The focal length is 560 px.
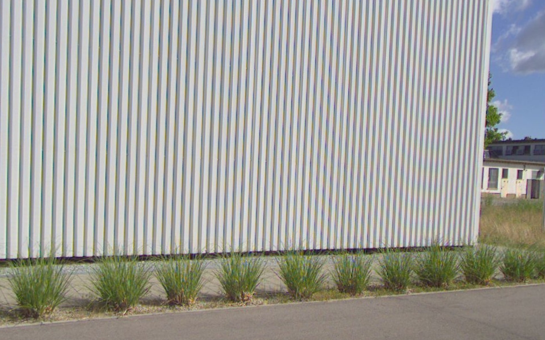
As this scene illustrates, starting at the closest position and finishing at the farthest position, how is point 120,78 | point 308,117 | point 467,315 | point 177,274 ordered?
1. point 177,274
2. point 467,315
3. point 120,78
4. point 308,117

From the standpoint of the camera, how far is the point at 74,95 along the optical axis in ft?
24.6

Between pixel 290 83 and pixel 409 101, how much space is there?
2733mm

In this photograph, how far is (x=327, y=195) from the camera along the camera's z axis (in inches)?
394

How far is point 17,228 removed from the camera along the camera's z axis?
23.3ft

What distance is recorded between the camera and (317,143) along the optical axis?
9870 mm

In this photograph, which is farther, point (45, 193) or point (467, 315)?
point (45, 193)

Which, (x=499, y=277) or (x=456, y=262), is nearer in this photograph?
(x=456, y=262)

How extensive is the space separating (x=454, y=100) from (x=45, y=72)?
7896 mm

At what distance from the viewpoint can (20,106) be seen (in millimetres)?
7102

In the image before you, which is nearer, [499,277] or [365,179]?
[499,277]

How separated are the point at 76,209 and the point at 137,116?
1558 millimetres

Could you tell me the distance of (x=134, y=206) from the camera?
8001 millimetres

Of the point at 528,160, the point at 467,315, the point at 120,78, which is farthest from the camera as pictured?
the point at 528,160

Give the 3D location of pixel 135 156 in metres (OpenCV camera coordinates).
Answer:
(-1.99, -0.19, 8.00)

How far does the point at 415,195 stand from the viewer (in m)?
11.2

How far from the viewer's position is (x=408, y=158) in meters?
11.1

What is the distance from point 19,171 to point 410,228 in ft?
23.9

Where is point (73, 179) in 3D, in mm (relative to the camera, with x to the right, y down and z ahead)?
(-2763, 120, 7523)

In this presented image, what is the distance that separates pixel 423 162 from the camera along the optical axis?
11.3 metres

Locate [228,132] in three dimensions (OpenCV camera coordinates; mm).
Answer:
(-699, -567, 8839)

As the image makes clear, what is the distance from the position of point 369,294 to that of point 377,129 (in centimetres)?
422

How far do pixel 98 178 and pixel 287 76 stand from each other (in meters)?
3.62
